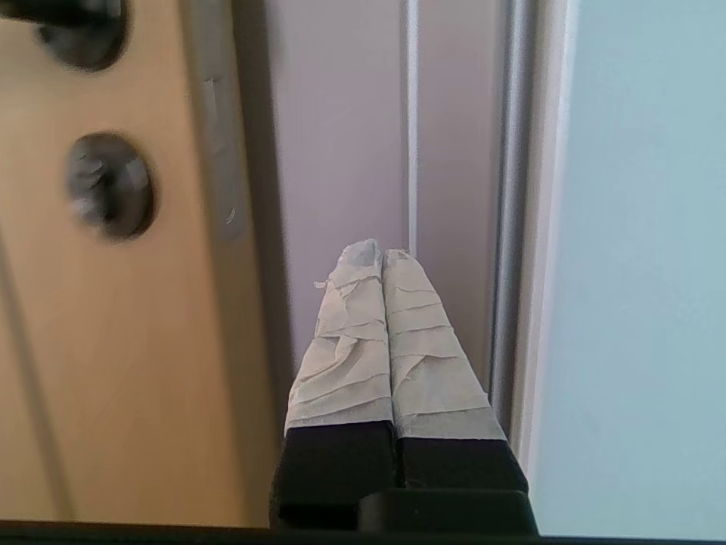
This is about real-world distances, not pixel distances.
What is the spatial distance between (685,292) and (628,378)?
2.44 inches

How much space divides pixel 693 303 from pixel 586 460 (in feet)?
0.404

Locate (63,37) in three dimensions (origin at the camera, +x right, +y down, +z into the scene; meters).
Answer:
(-0.162, -0.127, 0.253)

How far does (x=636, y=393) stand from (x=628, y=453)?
42 mm

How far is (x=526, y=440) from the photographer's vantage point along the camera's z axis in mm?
344

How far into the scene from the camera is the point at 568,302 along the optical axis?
311 millimetres

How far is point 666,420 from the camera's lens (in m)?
0.307

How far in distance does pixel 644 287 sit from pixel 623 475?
0.128m

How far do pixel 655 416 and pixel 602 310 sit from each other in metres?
0.074

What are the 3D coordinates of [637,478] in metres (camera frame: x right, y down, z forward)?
(0.176, 0.132, 0.322)

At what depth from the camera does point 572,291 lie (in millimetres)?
307

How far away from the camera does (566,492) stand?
343mm

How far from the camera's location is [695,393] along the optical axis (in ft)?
0.977

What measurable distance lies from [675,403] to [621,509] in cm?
8.5

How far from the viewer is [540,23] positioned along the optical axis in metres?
0.249

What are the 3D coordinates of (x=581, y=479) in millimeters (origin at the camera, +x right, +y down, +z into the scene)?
(147, 140, 337)

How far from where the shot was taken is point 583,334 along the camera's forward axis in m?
0.314

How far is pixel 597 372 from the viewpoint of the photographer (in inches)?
12.47
